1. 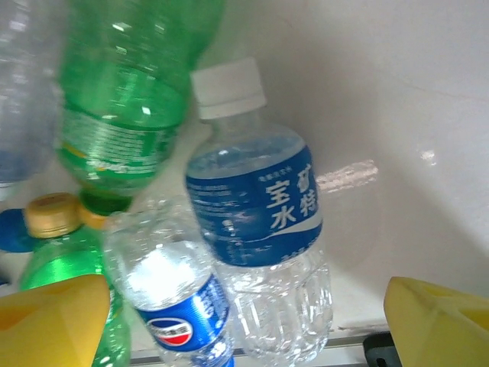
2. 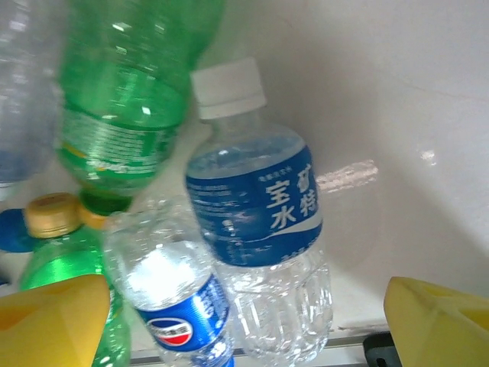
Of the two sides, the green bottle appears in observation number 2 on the left.
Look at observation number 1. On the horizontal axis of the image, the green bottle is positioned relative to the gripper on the left.
